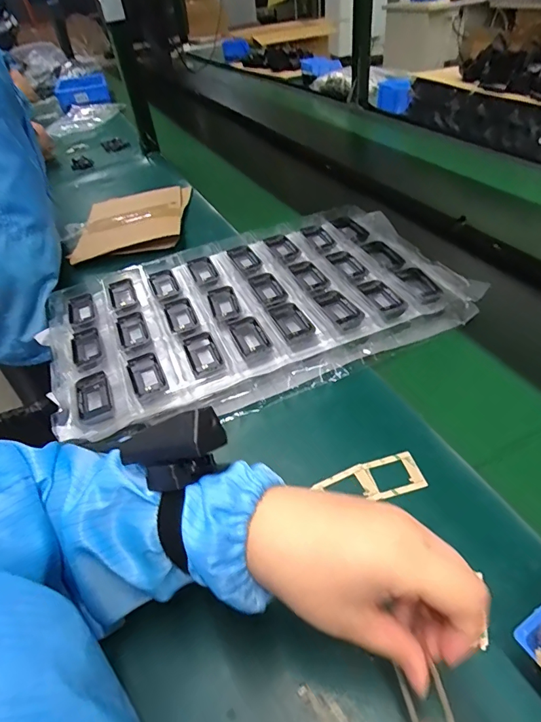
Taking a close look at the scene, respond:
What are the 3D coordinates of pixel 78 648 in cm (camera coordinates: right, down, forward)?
(-10.5, 15.7, 23.6)

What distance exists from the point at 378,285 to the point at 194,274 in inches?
10.54

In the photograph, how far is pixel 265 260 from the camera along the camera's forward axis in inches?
25.03

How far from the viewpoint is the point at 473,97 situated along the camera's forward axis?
981 millimetres

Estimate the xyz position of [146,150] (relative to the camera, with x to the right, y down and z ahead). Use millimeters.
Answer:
(-313, -531, 1092)

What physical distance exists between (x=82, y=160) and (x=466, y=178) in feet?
3.279

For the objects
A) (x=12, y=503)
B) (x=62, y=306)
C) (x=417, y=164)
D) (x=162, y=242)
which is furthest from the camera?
(x=417, y=164)

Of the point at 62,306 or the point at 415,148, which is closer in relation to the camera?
the point at 62,306

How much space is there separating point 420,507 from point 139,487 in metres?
0.247

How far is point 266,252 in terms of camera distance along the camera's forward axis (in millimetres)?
652

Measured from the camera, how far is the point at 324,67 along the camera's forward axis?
149.7 cm

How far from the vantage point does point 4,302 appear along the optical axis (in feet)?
2.243

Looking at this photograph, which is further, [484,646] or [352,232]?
[352,232]

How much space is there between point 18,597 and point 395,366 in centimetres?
42.8

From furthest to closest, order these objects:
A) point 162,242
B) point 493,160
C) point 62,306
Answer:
point 493,160 → point 162,242 → point 62,306

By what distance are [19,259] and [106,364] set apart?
10.87 inches

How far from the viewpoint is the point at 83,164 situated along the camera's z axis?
115.9cm

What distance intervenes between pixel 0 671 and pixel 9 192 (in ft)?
2.015

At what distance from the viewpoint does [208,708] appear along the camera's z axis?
0.978ft

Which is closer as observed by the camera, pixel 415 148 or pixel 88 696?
pixel 88 696

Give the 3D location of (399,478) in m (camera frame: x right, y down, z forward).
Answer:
(0.122, 0.111, 0.408)

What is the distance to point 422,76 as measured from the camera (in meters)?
1.113

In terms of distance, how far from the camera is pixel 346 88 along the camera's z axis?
4.327ft
